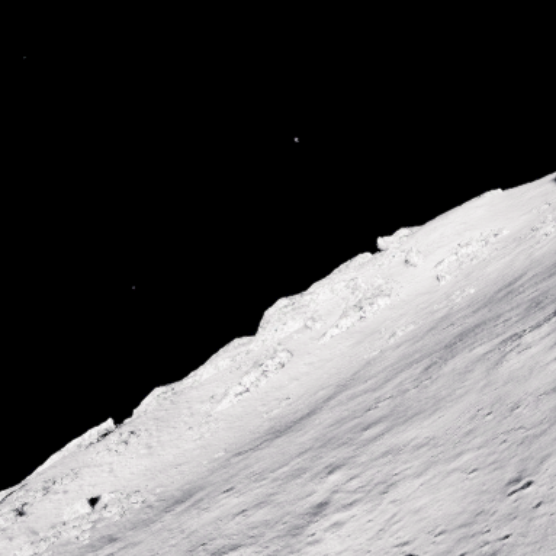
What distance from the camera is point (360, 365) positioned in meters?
47.3

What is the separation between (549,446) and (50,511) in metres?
47.4

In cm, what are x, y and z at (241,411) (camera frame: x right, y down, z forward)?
(-402, 1558, 5267)

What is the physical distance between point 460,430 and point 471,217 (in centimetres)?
6046

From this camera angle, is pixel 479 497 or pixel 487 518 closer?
pixel 487 518

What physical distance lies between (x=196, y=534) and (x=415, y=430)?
540 inches

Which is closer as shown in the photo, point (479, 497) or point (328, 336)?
point (479, 497)

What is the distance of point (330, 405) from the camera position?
37.9 meters

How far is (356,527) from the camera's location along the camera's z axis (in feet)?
54.6

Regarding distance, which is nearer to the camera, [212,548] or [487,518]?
[487,518]

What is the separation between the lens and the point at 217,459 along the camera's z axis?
4235 centimetres

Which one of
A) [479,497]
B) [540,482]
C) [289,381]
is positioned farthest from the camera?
[289,381]

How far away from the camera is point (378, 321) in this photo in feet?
190

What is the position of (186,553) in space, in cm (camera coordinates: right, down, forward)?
(-470, 1438, 2324)

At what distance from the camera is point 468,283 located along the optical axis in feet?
172

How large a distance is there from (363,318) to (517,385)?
42477 millimetres

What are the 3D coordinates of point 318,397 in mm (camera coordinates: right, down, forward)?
(4111, 11931, 44665)

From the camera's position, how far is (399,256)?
2915 inches

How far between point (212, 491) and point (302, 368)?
25892mm

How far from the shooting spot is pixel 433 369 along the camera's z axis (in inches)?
1115

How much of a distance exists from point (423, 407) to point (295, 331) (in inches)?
1875

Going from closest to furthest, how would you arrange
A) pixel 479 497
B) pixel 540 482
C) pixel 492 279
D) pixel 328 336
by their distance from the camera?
pixel 540 482, pixel 479 497, pixel 492 279, pixel 328 336

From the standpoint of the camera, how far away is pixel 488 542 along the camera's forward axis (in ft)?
37.3
